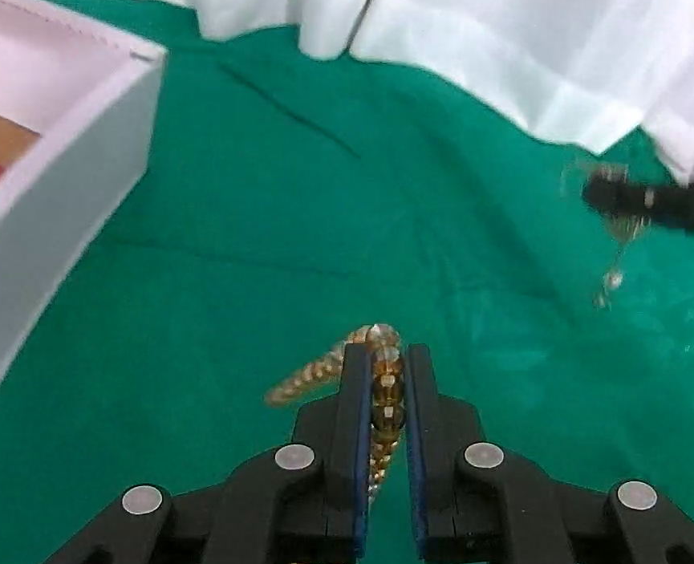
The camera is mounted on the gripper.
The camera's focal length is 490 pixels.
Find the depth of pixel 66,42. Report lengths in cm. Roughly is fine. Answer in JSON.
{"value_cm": 25}
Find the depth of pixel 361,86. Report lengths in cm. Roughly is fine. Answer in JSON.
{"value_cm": 51}
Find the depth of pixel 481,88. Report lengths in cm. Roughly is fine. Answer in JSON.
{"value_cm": 60}
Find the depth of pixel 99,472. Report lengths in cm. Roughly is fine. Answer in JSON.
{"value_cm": 21}
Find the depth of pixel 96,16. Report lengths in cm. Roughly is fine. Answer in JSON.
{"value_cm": 41}
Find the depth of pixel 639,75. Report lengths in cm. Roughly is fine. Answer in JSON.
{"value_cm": 57}
